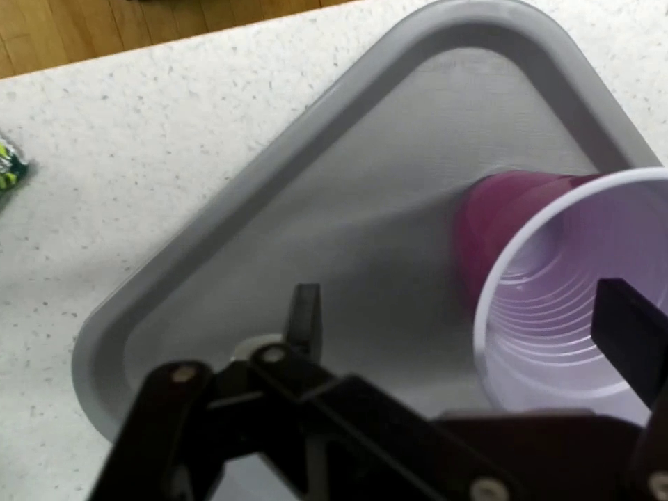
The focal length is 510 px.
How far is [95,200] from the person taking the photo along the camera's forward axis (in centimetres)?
26.0

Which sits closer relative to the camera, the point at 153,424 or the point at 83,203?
the point at 153,424

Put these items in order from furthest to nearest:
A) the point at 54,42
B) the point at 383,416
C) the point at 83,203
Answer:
the point at 54,42
the point at 83,203
the point at 383,416

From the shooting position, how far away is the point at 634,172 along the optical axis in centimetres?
12.8

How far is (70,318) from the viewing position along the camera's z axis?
28.0 cm

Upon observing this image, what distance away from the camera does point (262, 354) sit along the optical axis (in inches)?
4.48

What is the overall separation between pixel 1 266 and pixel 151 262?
86 millimetres

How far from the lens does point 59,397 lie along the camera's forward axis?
0.970ft

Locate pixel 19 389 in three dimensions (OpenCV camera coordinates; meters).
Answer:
(-0.175, 0.077, 0.295)

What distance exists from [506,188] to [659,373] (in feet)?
0.33

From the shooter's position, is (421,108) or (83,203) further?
(83,203)

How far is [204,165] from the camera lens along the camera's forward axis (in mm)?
252

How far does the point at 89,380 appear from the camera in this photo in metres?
0.27

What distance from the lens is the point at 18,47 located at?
105.7 centimetres

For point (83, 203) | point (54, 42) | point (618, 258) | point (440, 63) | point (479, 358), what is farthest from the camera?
point (54, 42)

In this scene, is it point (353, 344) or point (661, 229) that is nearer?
point (661, 229)

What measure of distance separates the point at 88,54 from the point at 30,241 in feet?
3.11

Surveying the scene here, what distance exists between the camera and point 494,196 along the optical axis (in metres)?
0.20

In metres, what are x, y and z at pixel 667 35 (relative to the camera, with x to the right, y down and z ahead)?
(0.155, -0.100, 0.226)

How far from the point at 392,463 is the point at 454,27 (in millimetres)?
196

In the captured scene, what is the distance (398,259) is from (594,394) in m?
0.11

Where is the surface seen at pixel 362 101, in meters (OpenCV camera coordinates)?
(0.013, -0.068, 0.230)

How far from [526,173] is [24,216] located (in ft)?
0.81
